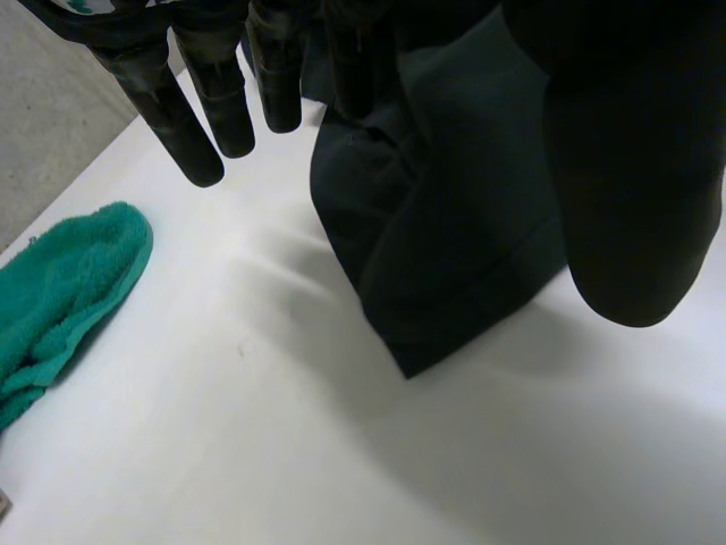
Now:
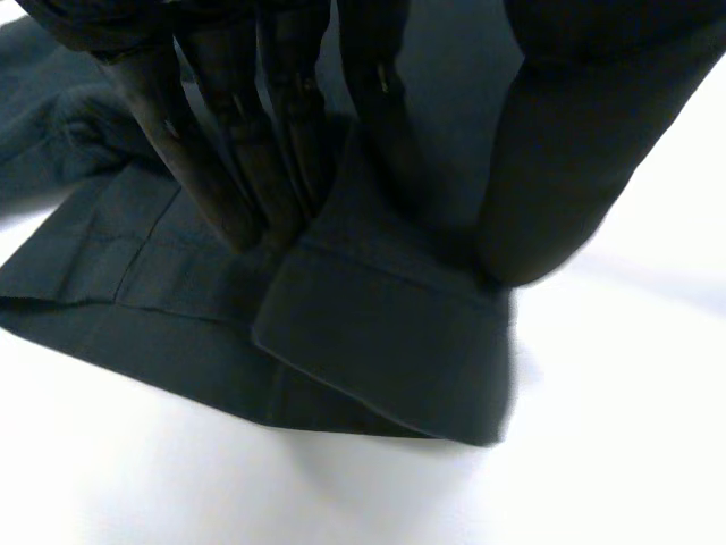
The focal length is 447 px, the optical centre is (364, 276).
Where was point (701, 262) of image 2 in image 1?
out of view
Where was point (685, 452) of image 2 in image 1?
out of view
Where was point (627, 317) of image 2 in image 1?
out of view
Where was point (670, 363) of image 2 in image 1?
out of view
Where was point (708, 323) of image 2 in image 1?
out of view
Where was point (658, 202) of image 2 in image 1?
out of view
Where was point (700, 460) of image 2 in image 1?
out of view
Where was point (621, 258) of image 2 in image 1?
out of view
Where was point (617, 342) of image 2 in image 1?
out of view
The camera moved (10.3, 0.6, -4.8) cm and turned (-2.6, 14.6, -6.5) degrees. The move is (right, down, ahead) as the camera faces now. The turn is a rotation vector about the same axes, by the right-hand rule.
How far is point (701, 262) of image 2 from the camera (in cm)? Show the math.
In image 1: out of view, so can't triangulate
Depth ≈ 27.0 cm
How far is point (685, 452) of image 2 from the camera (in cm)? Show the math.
In image 1: out of view, so can't triangulate
Depth ≈ 21.3 cm
